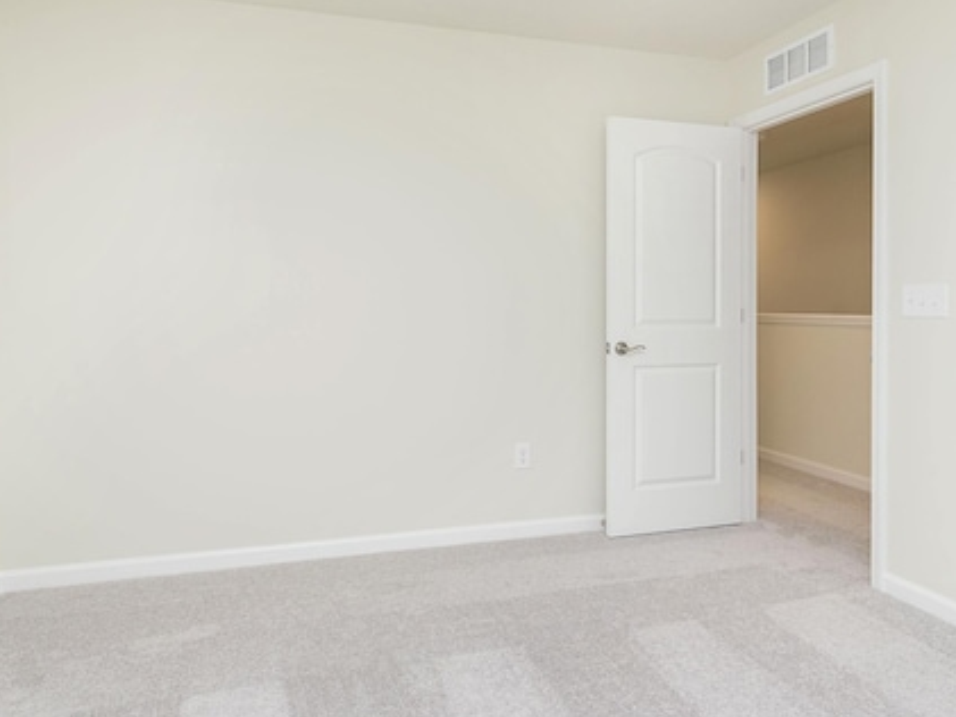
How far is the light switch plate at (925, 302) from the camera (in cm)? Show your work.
Edge pixels: (901, 300), (949, 300)
Physical span: about 17.8 cm
Span in the image = 949 - 901 = 48 px
Focal length: about 650 px
Distance = focal length * physical span / span in the image = 650 * 17.8 / 48 = 241.0 cm
